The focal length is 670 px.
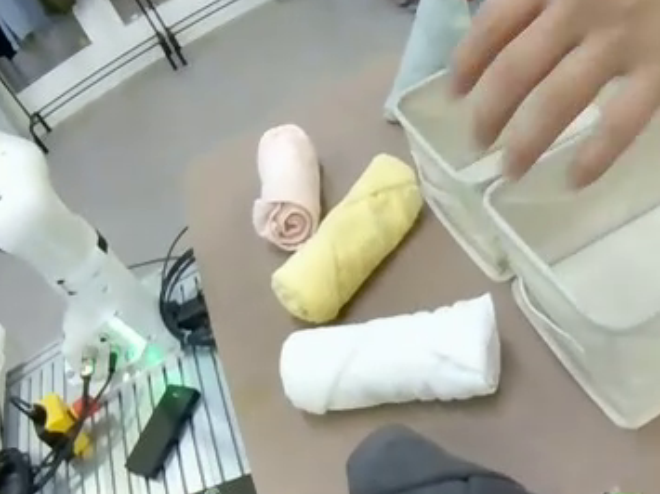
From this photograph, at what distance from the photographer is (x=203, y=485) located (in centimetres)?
87.0

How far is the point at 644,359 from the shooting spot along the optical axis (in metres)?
0.476

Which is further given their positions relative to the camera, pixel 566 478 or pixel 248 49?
pixel 248 49

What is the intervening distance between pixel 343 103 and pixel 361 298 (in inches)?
18.11

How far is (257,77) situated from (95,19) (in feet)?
4.243

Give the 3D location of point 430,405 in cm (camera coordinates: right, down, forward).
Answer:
(9.7, 15.5, 64.1)

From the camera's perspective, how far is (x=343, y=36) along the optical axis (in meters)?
3.412

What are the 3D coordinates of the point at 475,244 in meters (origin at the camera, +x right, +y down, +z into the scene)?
(0.158, -0.004, 0.729)

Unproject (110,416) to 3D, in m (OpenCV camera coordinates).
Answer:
(-0.361, 0.266, 1.032)

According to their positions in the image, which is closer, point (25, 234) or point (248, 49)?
point (25, 234)

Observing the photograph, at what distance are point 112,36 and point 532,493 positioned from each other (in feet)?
13.518

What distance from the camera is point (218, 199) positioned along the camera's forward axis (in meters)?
1.063

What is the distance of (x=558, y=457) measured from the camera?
545mm

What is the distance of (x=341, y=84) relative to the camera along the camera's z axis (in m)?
1.176

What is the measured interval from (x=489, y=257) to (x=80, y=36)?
3899 mm

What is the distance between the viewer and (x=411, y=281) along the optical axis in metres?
0.769

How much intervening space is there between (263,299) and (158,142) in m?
2.744

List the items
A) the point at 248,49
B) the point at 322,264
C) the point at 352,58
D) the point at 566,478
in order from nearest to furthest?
the point at 566,478 < the point at 322,264 < the point at 352,58 < the point at 248,49

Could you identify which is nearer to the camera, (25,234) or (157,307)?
(25,234)

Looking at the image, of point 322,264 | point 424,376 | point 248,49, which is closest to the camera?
point 424,376

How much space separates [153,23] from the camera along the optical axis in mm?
3983

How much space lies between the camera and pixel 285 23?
151.07 inches

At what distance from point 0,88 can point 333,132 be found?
140.46 inches
